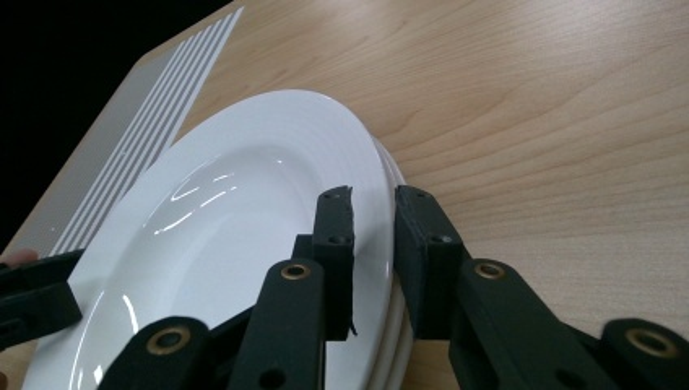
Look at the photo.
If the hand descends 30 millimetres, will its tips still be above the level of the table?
yes

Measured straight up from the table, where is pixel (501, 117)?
0 millimetres

